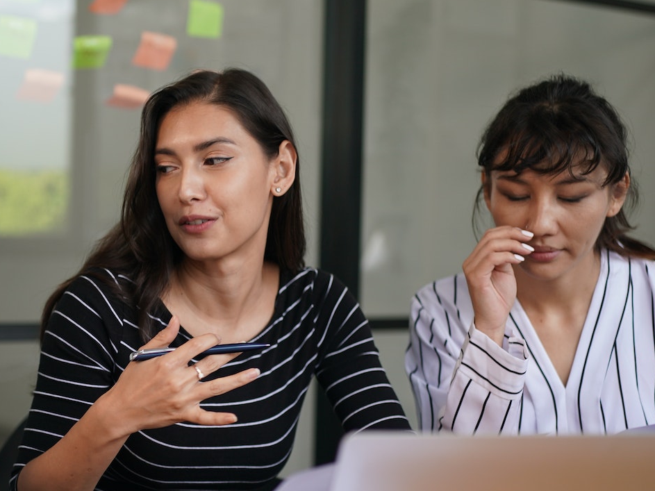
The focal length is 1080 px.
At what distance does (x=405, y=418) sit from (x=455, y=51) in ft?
6.96

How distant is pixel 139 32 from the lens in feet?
9.83

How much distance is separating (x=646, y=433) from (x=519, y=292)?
3.06ft

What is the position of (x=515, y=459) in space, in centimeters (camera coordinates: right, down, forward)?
(16, 19, 96)

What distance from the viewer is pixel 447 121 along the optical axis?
145 inches

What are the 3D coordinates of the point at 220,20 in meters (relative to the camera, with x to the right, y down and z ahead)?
(-0.31, -0.66, 3.15)

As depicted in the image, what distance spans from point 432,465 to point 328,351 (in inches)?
38.2

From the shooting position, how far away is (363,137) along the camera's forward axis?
3.44 meters

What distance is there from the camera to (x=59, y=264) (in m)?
2.90

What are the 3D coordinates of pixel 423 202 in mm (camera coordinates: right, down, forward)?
(311, -141, 3624)

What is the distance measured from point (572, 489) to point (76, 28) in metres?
2.24

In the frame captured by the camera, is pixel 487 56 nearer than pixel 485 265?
No

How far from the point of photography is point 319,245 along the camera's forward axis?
11.1 feet

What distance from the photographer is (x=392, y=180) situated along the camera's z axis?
3.54m

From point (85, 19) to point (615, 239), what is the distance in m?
1.58

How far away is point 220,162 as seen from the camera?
5.82 ft

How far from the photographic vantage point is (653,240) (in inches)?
167

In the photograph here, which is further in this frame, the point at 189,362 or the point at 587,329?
the point at 587,329

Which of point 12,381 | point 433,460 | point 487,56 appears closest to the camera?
point 433,460

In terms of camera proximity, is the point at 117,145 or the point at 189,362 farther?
the point at 117,145

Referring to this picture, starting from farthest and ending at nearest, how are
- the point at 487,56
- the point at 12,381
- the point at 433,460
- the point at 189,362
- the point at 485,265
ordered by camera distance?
1. the point at 487,56
2. the point at 12,381
3. the point at 485,265
4. the point at 189,362
5. the point at 433,460

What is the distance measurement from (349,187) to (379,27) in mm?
533

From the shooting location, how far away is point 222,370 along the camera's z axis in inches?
69.9
